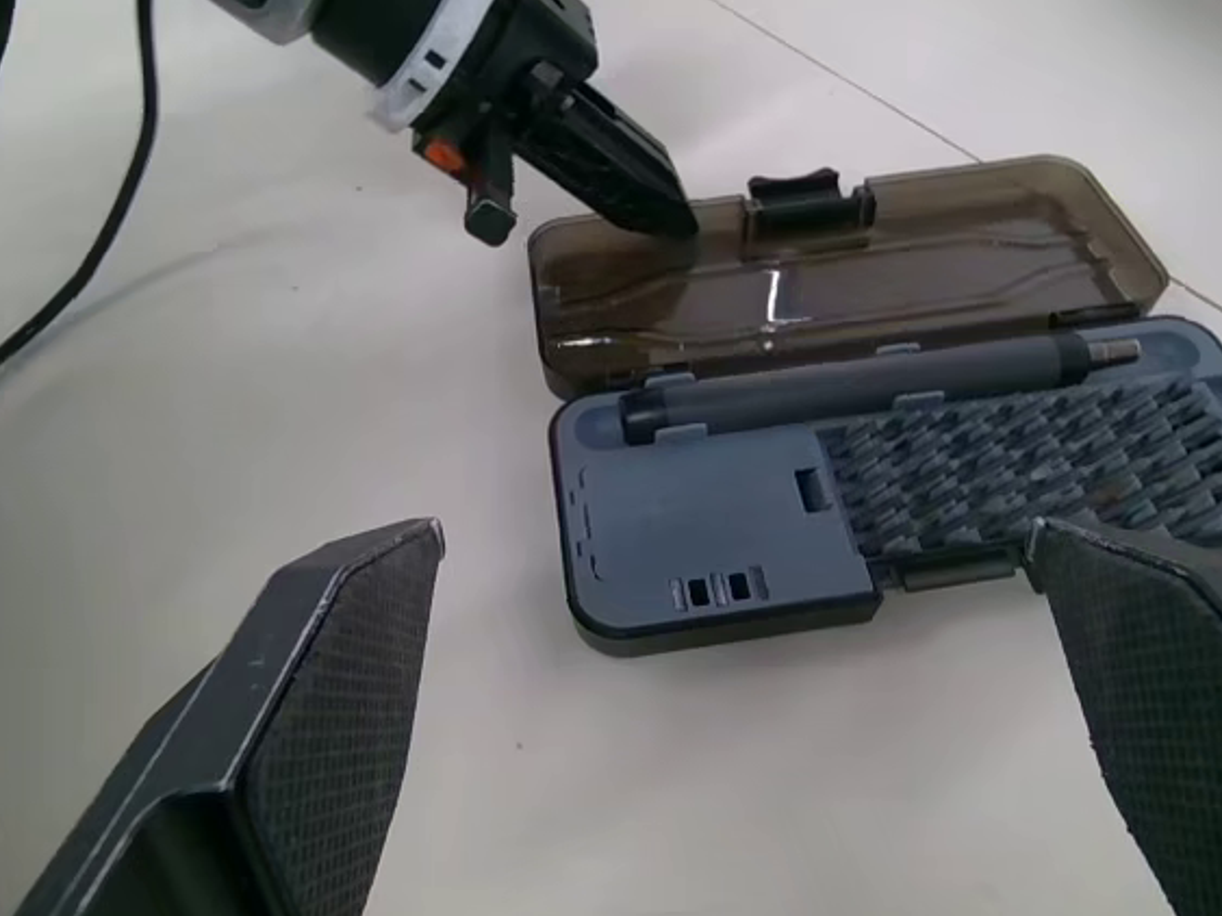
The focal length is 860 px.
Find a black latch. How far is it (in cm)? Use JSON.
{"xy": [806, 202], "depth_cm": 30.6}
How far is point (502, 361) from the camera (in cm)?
29.5
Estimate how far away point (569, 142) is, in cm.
26.5
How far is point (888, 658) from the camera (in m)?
0.227
